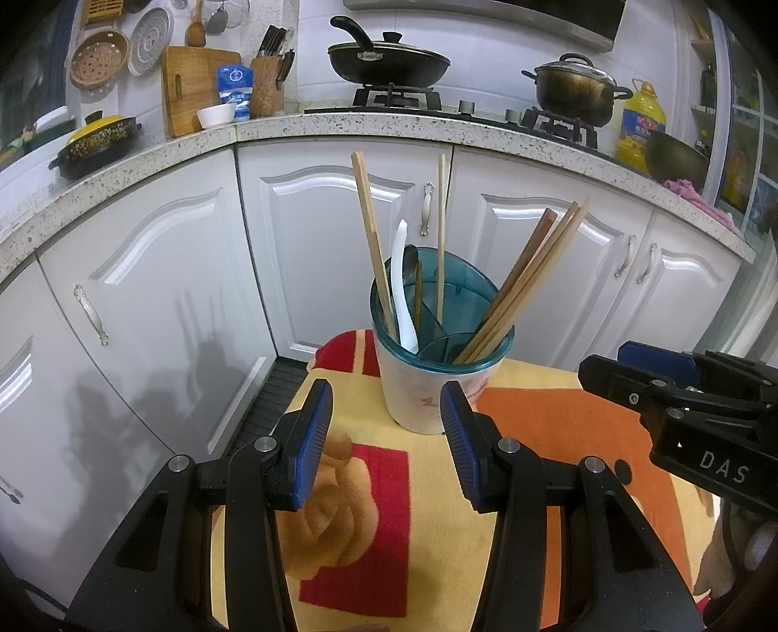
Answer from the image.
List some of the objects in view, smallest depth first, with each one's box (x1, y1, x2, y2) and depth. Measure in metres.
1. wooden chopstick: [481, 208, 557, 324]; 0.197 m
2. wooden chopstick: [351, 151, 398, 342]; 0.200 m
3. wooden chopstick: [468, 199, 590, 362]; 0.221 m
4. wooden chopstick: [454, 202, 579, 364]; 0.238 m
5. white plastic spoon: [390, 220, 418, 353]; 0.239 m
6. wooden chopstick: [436, 154, 448, 326]; 0.246 m
7. white bowl: [196, 103, 237, 129]; 0.545 m
8. wooden knife block: [249, 56, 284, 119]; 0.690 m

